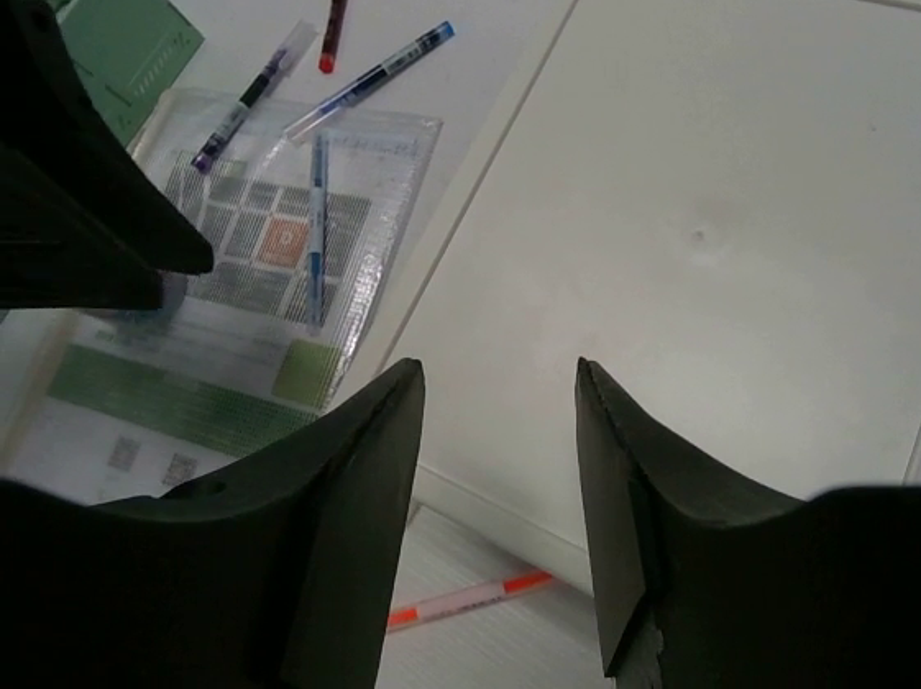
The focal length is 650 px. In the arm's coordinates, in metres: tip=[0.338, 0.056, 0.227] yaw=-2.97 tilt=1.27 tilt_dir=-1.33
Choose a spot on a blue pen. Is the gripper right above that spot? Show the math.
Blue pen: pixel (432, 40)
Going straight down, the gripper lands at: (541, 422)
Offset right in the image ≈ -0.106 m
Offset up in the image ≈ 0.307 m
Image right, in the arm's axes = (cos(yaw), sin(yaw)) = (cos(-2.97), sin(-2.97)) = (-0.985, -0.171)
Image up, in the arm's axes = (-sin(yaw), cos(yaw)) = (0.171, -0.985)
Move = offset right × image right + offset up × image up = -0.106 × (-0.985, -0.171) + 0.307 × (0.171, -0.985) = (0.157, -0.284) m
Target = tip + move = (0.338, 0.056) + (0.157, -0.284) = (0.495, -0.228) m
Distance to move = √(0.157² + (-0.284)²) = 0.325 m
Lined up (within 0.02 m)? 0.325 ≥ 0.02, so no
